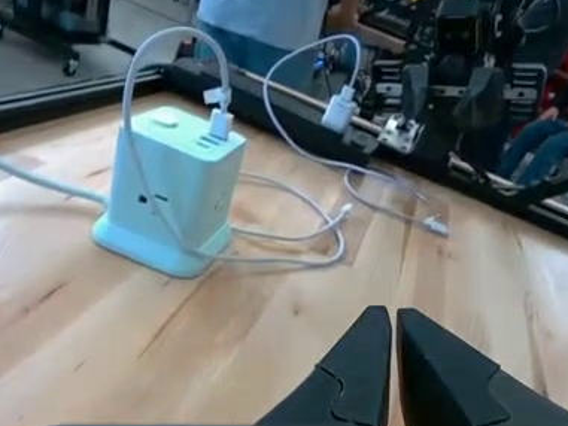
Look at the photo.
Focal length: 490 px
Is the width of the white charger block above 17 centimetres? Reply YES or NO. NO
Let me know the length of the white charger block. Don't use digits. eleven centimetres
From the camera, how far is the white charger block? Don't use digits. thirty centimetres
